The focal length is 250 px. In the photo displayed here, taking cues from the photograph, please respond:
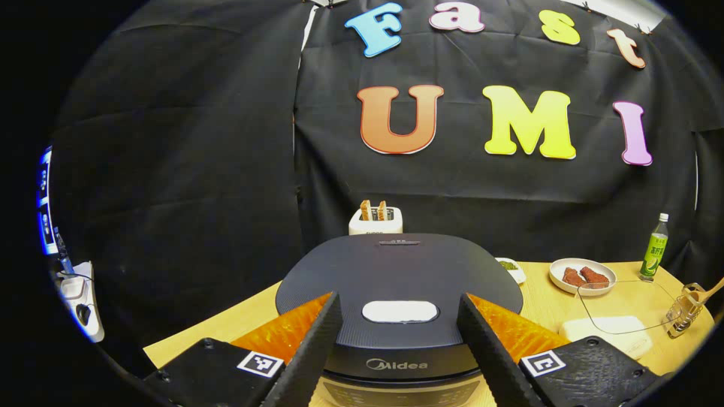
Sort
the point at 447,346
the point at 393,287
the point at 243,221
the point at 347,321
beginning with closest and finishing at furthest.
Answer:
the point at 447,346, the point at 347,321, the point at 393,287, the point at 243,221

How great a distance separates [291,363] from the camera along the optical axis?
75mm

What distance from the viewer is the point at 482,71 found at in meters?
0.643

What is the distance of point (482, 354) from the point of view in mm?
85

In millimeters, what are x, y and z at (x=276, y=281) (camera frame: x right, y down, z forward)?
(-360, 351, 892)

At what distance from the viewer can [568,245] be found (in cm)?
58.3

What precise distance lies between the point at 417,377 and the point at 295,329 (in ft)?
0.295

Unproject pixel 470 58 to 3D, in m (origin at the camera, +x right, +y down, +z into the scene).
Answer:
(0.357, -0.606, 0.649)

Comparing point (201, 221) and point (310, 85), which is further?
point (310, 85)

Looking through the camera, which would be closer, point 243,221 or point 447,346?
point 447,346

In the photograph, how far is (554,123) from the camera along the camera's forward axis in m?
0.567

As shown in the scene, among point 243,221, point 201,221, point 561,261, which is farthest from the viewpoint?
point 243,221

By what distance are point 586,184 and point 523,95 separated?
41.3 cm

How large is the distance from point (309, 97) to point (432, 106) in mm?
491

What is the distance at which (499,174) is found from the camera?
672 mm

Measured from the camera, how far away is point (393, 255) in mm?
240

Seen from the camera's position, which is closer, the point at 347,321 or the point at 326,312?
the point at 326,312

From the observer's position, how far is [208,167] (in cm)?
68.2

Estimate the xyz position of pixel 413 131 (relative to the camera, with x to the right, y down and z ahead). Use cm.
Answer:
(16.5, -27.7, 75.6)

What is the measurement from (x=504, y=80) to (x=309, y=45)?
33.27 inches

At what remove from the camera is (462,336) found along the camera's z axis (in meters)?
0.116

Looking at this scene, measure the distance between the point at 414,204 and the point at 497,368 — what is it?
0.728 m

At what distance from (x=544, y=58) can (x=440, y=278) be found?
95.9cm
